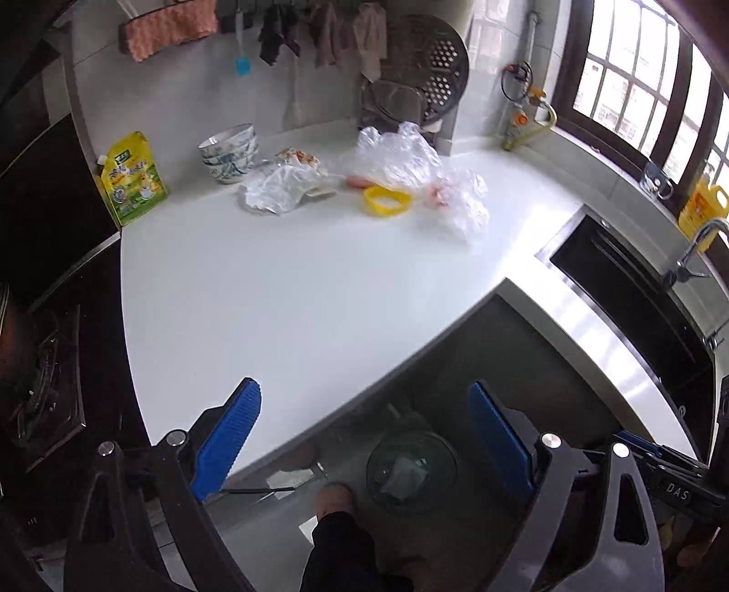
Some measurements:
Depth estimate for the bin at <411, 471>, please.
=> 78.4 centimetres
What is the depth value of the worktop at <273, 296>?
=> 31.9 centimetres
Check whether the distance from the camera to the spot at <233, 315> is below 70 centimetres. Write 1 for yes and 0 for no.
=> 1
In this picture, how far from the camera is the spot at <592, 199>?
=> 57.4 centimetres
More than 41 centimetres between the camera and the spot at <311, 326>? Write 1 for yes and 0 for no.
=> 0
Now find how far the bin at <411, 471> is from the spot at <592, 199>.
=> 102.3 centimetres
